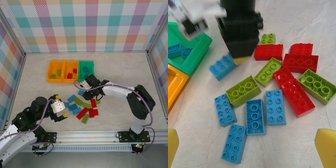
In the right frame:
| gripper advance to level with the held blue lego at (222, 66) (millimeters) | 195 |
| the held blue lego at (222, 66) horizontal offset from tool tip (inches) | 1.8 left |
